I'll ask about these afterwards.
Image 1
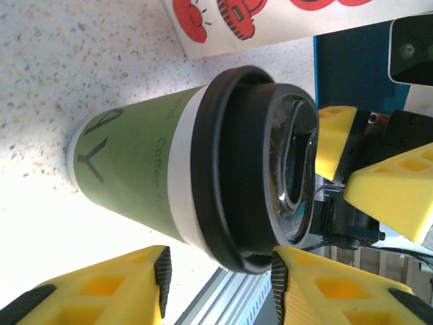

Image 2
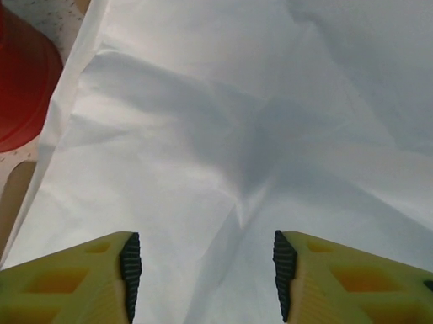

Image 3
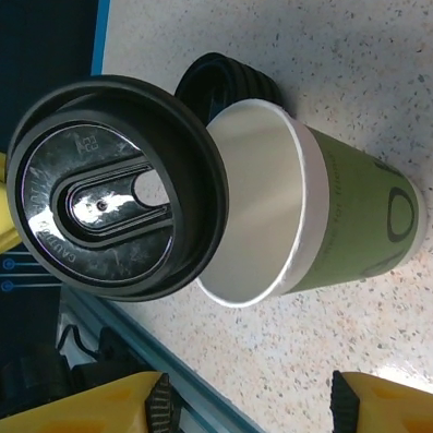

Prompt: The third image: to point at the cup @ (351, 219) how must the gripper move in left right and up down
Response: right: 42mm and up: 1mm

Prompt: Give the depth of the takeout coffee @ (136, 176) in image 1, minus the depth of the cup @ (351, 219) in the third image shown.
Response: -63mm

